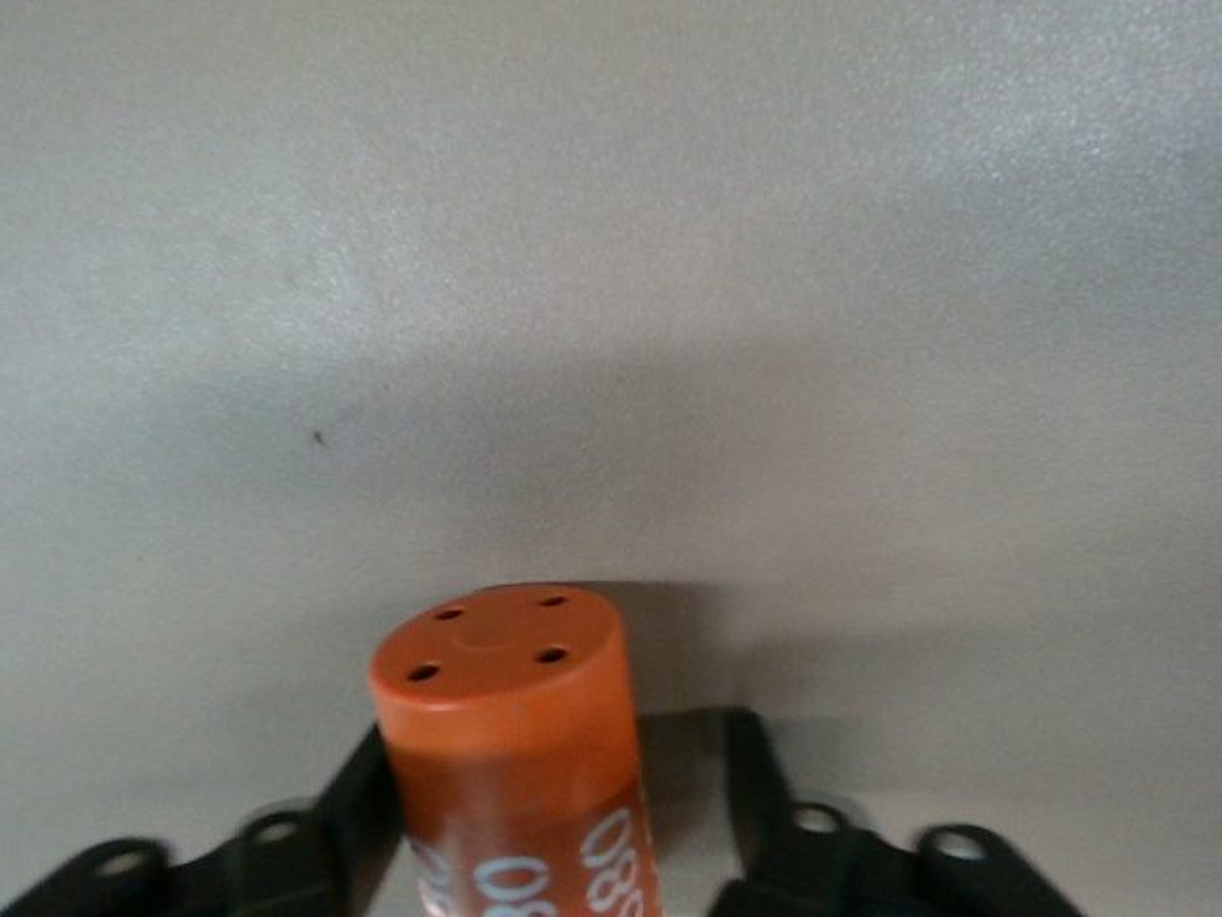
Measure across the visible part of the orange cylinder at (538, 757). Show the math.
Real span ≈ 4.1 cm
Edges: (396, 776), (636, 744)
Span in pixels = √((636 - 396)² + (776 - 744)²) = 242 px
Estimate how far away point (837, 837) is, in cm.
10.7
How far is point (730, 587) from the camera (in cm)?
14.4
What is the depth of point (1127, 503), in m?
0.126
